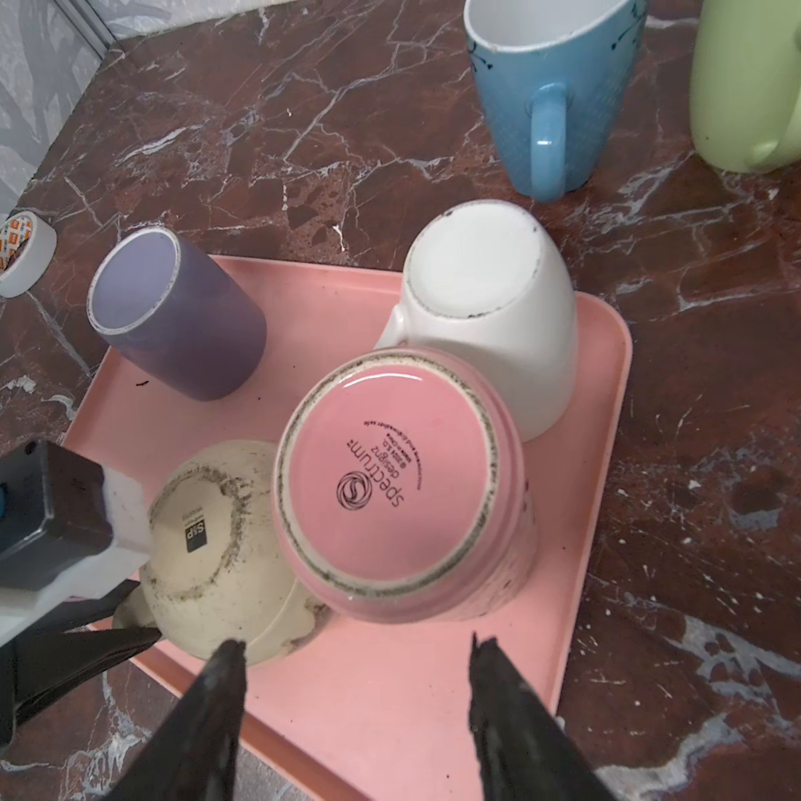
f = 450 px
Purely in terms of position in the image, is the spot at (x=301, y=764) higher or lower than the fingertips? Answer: Lower.
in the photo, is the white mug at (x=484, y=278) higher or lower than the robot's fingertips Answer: Higher.
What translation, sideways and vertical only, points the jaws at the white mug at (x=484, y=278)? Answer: 5.2 centimeters right and 5.1 centimeters up.
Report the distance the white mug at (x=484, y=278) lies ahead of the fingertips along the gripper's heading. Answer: 10.8 centimeters.
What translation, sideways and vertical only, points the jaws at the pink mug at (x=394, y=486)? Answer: 1.5 centimeters right and 0.1 centimeters up.
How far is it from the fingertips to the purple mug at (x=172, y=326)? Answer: 22.5 centimeters.
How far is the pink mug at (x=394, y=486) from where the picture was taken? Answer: 14.3 centimeters.
